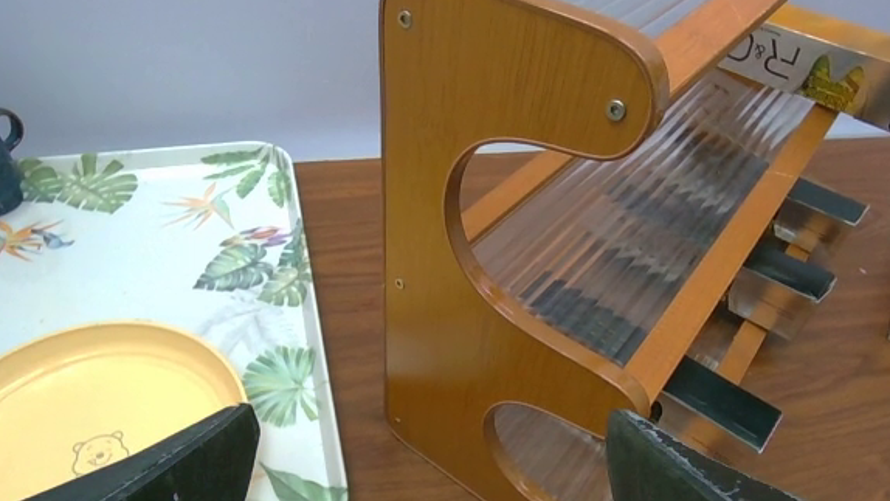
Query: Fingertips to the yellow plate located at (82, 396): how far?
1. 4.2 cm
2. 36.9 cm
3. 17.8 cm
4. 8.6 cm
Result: 2.
